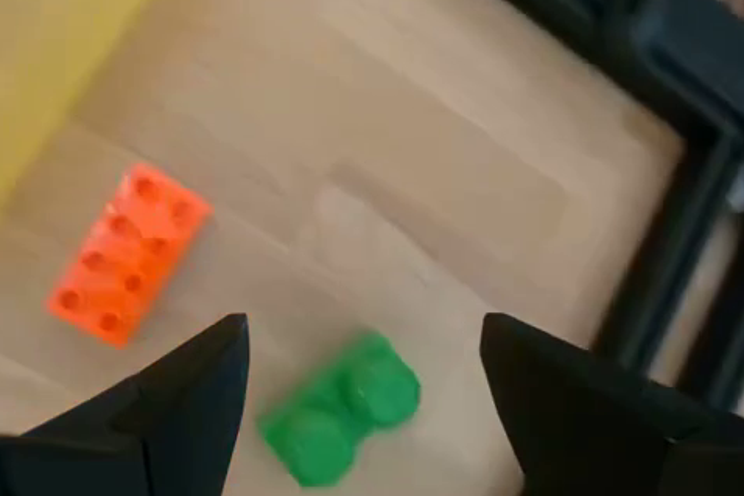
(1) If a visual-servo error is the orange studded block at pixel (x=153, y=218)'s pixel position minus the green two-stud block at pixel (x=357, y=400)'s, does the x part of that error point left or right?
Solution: left
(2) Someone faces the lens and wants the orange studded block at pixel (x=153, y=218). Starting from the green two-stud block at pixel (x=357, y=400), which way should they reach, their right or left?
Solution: right
